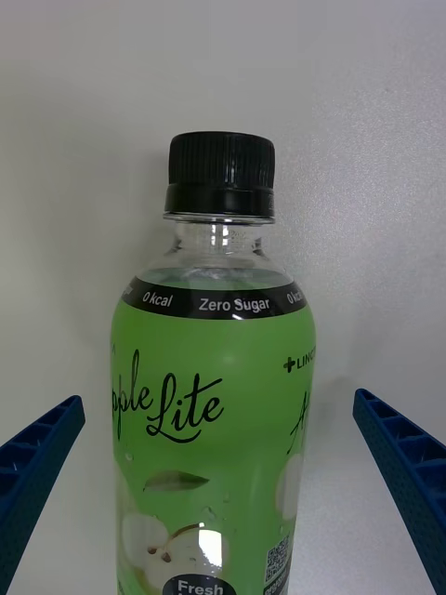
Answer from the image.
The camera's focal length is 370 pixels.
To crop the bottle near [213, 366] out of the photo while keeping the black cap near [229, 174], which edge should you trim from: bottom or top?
Bottom
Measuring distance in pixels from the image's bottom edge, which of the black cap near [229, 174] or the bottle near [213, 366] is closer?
The bottle
